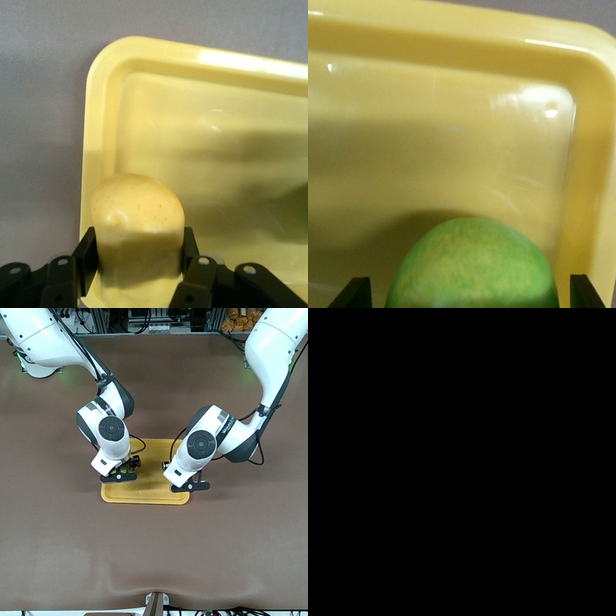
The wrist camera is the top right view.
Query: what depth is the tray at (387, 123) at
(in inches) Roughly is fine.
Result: 7 inches
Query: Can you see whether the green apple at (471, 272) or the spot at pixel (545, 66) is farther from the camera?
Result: the spot at pixel (545, 66)
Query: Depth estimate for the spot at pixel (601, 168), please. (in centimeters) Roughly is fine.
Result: 16 centimeters
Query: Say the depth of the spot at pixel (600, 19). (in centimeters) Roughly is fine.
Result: 17 centimeters
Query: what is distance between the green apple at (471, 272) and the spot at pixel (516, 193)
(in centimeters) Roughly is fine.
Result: 6 centimeters
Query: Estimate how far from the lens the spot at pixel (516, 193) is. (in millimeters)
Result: 180 millimeters
